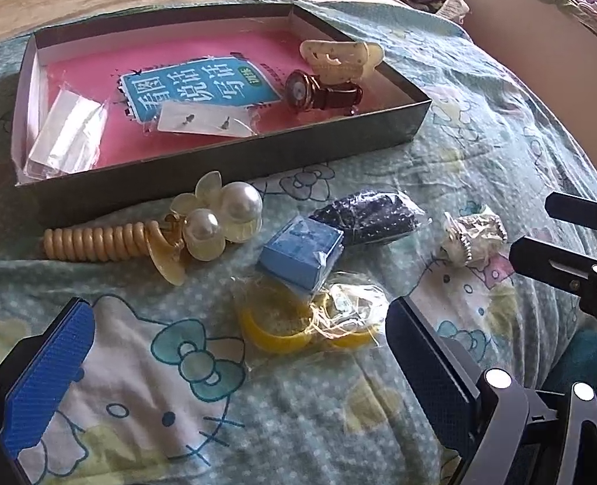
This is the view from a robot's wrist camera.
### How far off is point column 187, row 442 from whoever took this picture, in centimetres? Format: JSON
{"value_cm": 13.4}

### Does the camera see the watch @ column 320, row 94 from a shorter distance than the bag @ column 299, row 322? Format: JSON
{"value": false}

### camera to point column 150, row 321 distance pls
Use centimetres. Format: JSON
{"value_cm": 15.6}

